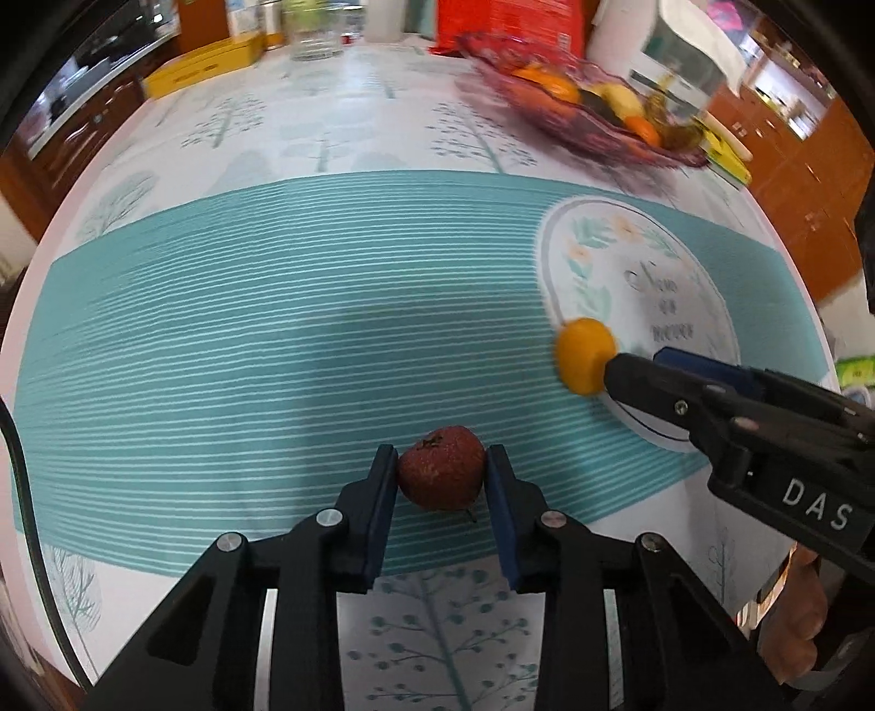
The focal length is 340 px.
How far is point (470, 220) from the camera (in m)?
0.189
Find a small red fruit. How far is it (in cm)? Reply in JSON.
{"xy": [442, 470], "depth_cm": 10.6}
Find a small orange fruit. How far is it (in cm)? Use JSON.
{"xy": [584, 347], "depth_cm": 13.7}
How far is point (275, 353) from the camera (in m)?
0.142
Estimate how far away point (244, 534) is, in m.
0.113
